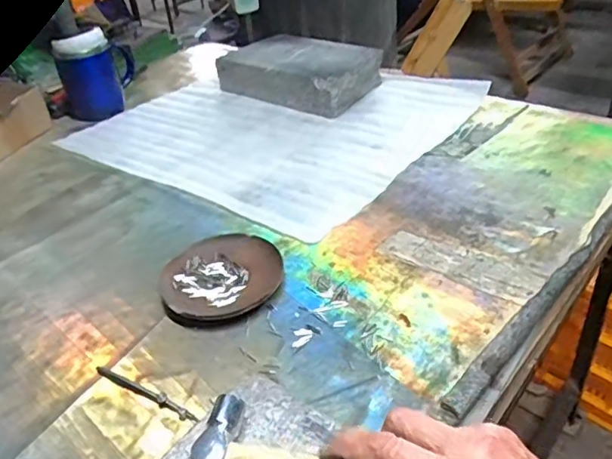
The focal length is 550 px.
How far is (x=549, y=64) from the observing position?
208.3 centimetres

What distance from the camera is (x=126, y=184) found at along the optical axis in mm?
708

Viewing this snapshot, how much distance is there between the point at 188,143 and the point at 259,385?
49.7cm

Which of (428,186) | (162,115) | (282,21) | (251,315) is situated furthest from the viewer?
(282,21)

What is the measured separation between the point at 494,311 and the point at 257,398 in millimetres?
228

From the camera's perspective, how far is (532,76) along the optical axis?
218.7cm

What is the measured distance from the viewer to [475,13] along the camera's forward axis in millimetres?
2061

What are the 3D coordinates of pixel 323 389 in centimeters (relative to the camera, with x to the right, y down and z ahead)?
(1.4, 12.2, 42.2)

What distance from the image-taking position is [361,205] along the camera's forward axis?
2.017ft

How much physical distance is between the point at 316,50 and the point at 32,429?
0.691 m

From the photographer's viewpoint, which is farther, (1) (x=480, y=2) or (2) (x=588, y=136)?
(1) (x=480, y=2)

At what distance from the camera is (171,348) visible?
465mm

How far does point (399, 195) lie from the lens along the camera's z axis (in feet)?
2.062

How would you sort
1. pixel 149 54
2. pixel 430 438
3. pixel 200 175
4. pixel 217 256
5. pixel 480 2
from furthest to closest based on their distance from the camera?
pixel 480 2, pixel 149 54, pixel 200 175, pixel 217 256, pixel 430 438

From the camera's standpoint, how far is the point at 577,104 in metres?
2.162

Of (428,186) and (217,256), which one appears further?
(428,186)

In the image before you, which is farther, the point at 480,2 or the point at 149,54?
the point at 480,2

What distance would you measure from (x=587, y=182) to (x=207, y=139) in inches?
19.21

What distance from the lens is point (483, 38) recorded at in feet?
7.023

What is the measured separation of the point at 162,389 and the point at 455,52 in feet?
7.010

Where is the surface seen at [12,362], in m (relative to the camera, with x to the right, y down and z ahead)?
(-0.254, 0.115, 0.478)

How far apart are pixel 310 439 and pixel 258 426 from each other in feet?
0.109

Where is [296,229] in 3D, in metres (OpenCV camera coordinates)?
(-0.010, 0.000, 0.590)
